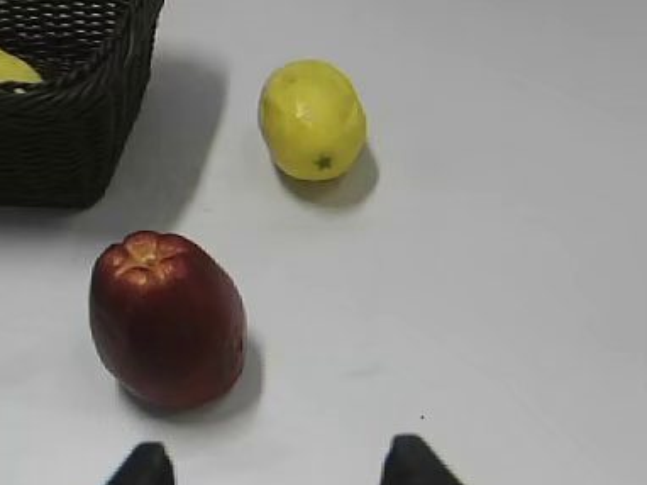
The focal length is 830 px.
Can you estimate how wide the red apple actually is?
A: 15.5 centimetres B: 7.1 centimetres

B: 7.1 centimetres

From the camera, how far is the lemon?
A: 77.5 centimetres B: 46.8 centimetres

B: 46.8 centimetres

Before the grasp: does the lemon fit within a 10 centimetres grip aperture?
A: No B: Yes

B: Yes

